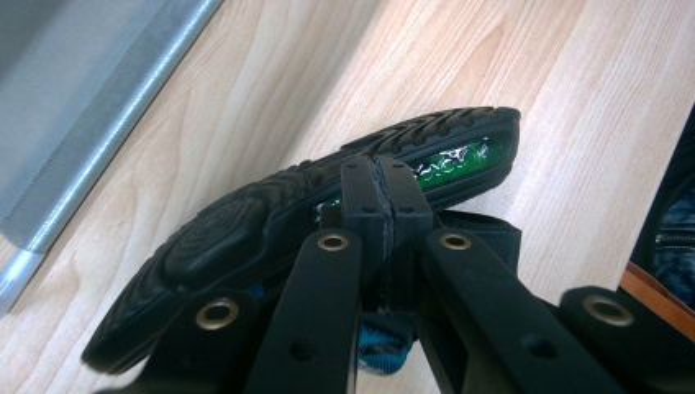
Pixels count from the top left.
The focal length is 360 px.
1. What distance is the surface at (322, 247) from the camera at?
It's about 3.1in away.
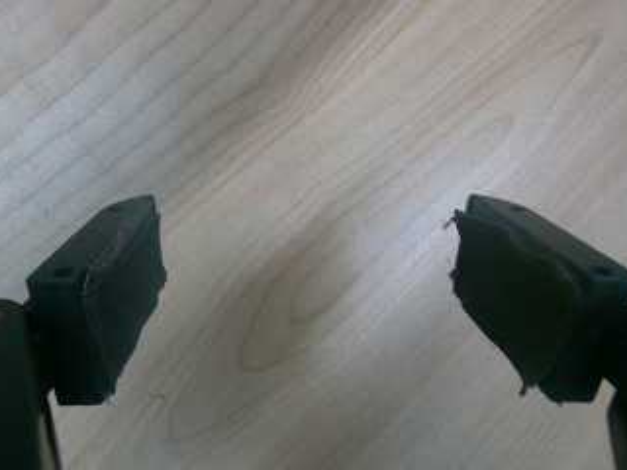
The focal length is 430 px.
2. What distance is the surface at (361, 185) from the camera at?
It's about 5.7in away.
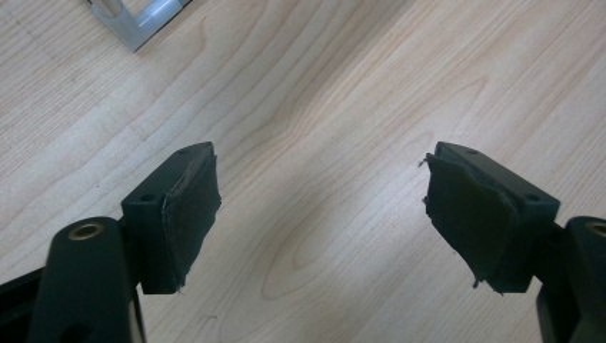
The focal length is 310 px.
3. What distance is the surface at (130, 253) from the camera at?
It's about 3.0in away.
